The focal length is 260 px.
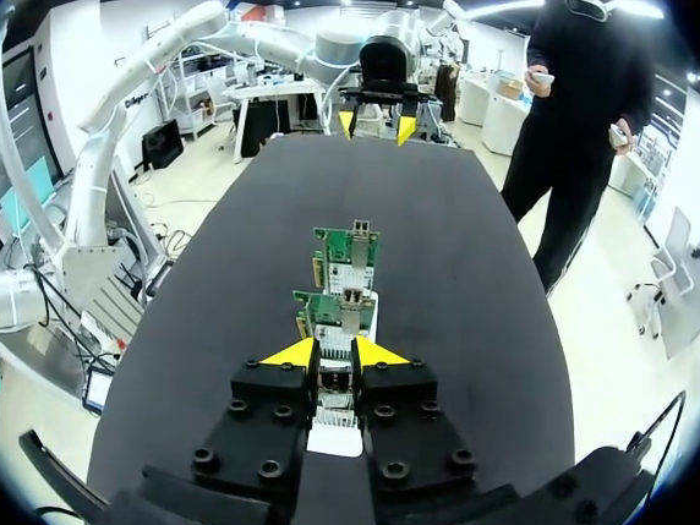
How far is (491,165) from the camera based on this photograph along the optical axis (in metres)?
2.36

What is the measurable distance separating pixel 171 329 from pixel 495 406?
18.25 inches

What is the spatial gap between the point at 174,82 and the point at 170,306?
151.43 inches

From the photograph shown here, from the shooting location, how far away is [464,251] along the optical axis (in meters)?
0.43

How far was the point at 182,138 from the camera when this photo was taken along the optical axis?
3.02 meters

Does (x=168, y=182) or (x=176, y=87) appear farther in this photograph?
(x=176, y=87)

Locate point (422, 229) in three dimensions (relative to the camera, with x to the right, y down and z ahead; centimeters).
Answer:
(13.6, -6.1, 46.7)

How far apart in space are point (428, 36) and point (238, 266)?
228.0cm

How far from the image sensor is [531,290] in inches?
14.30

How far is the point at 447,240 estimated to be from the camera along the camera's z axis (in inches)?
17.61

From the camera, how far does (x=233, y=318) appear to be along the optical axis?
1.122 feet

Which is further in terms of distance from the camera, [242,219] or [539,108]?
[539,108]

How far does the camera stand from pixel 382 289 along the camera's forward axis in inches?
14.97

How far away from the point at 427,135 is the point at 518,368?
2604 millimetres

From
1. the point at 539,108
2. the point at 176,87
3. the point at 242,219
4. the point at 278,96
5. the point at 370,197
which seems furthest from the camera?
the point at 176,87

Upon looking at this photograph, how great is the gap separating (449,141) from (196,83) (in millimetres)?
3588

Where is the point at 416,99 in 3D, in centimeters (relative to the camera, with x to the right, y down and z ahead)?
(9.7, -23.0, 30.7)

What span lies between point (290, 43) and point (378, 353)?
0.64m

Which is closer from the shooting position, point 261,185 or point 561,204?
point 261,185

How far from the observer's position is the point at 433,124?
2242 millimetres

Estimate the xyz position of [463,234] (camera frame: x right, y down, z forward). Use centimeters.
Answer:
(21.5, -5.1, 45.8)

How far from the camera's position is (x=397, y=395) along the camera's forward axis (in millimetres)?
76

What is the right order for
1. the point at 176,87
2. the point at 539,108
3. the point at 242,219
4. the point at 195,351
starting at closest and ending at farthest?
the point at 195,351 < the point at 242,219 < the point at 539,108 < the point at 176,87
